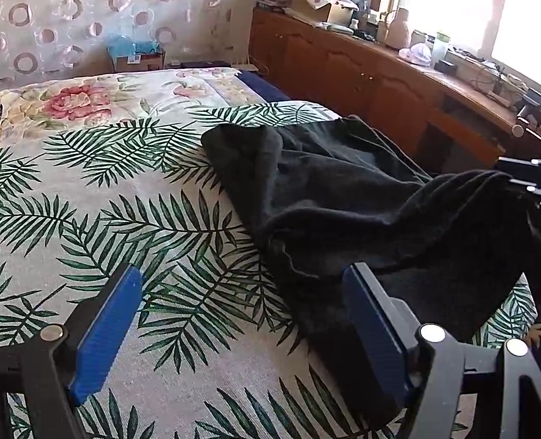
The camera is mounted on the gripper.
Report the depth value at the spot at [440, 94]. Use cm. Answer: Depth: 117.6 cm.
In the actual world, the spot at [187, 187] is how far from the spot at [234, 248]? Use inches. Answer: Approximately 3.6 in.
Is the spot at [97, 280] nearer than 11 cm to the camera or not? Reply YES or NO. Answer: NO
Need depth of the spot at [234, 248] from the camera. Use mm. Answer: Estimated at 271 mm.
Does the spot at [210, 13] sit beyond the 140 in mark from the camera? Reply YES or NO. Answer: NO
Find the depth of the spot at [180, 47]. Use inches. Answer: Approximately 73.8 in.
